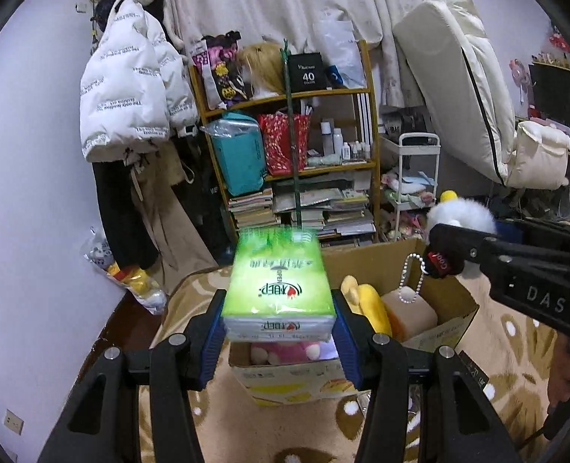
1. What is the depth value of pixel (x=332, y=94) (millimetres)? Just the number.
781
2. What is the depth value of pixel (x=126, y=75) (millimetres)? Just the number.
422
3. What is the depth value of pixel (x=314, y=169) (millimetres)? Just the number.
920
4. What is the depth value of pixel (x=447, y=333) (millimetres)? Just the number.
164
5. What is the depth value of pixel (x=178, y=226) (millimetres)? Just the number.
898
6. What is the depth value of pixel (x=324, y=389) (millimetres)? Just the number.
190
